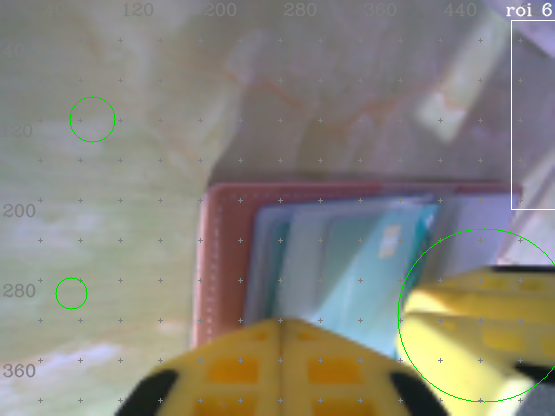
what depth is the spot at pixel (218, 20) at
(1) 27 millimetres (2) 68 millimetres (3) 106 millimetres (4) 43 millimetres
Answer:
(2)
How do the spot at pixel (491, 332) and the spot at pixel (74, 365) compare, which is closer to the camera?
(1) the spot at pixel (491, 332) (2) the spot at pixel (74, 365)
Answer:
(2)
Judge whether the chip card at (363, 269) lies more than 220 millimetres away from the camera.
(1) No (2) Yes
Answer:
(1)
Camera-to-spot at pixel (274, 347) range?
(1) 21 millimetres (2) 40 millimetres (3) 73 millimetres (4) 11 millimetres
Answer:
(3)
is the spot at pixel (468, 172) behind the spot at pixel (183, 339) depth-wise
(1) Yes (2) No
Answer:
(1)
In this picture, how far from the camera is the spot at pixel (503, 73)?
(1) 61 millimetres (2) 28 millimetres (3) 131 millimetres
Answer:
(3)
